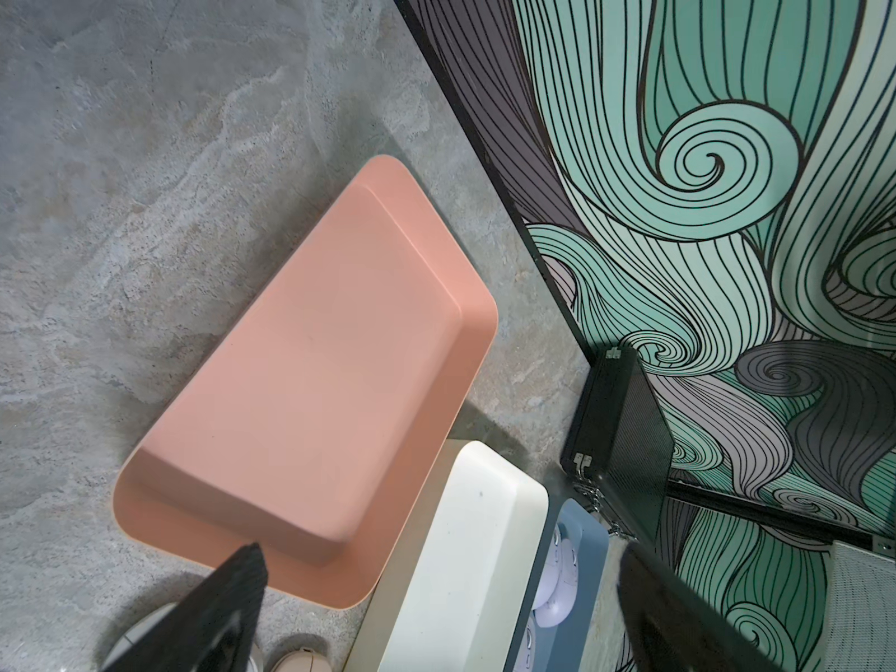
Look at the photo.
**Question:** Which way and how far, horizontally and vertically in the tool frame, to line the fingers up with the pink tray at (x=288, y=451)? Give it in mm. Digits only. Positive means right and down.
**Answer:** (-110, 101)

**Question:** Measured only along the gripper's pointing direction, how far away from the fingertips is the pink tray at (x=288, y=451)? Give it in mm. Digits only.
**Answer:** 148

